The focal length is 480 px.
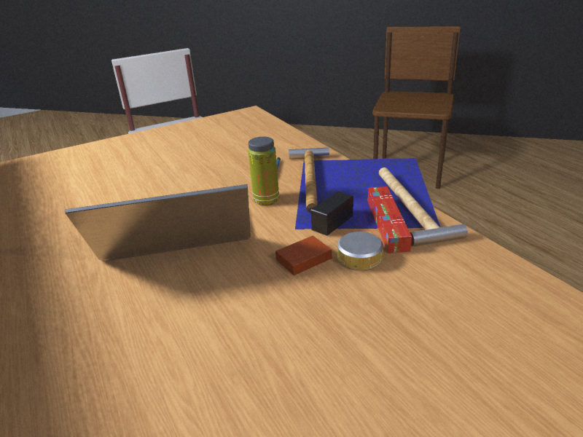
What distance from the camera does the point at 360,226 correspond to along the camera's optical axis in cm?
100.9

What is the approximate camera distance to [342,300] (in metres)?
0.812

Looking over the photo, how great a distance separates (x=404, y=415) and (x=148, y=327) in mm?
419

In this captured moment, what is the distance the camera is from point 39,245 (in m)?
1.020

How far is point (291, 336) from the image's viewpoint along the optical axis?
0.746m

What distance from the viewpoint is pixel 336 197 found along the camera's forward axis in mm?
1018

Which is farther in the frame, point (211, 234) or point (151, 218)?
point (211, 234)

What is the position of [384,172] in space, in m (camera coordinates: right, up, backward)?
(0.225, 0.110, -1.166)

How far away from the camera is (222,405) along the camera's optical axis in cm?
64.4

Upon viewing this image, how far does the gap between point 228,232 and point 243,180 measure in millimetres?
302

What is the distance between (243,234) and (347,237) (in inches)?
8.41

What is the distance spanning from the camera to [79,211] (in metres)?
0.789

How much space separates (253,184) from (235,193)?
0.259 meters

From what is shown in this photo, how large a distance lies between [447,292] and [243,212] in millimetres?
386

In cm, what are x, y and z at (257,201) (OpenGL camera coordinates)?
(-7.8, 3.9, -110.5)

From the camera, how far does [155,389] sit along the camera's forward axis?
674 millimetres

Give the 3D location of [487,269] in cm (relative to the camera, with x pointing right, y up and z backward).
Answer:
(35.0, -9.2, -86.0)

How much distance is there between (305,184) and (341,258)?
315 millimetres

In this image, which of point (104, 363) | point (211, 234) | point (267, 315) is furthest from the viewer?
point (211, 234)

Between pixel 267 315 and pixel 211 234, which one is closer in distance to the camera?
pixel 267 315

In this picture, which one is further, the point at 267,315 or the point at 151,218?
the point at 151,218

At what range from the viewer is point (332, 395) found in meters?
0.648

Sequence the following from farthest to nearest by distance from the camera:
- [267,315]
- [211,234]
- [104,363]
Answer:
[211,234]
[267,315]
[104,363]
